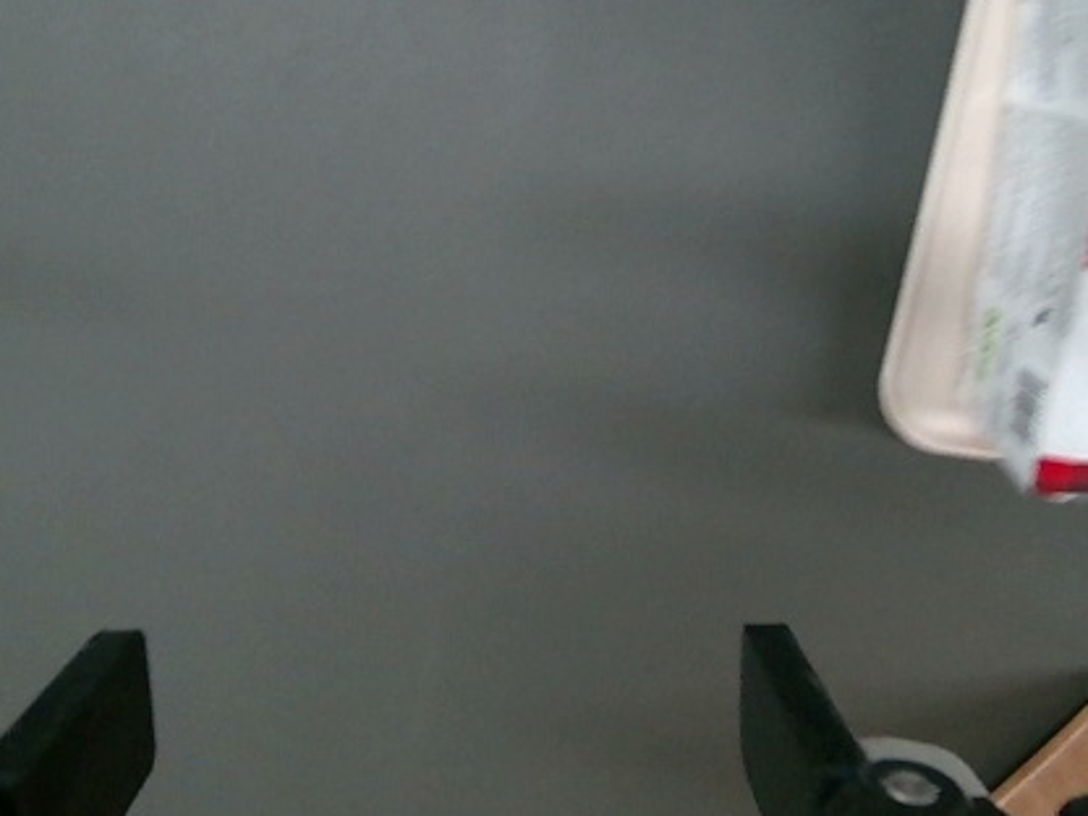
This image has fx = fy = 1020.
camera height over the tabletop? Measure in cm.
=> 46.1
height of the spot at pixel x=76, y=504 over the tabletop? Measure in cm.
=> 0.0
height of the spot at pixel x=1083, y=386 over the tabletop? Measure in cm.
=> 9.5
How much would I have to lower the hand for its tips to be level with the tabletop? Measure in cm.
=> 32.2
